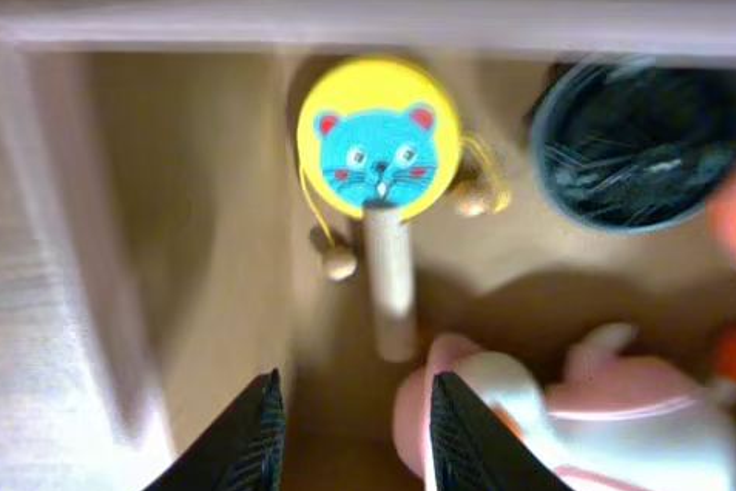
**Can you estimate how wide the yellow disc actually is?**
4.9 cm

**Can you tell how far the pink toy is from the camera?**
14.9 cm

